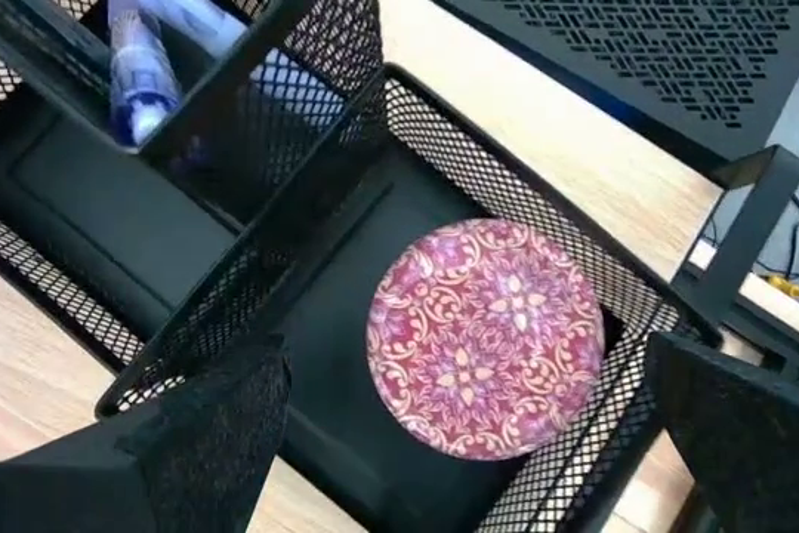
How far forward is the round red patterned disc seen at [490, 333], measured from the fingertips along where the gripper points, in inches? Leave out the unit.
0.5
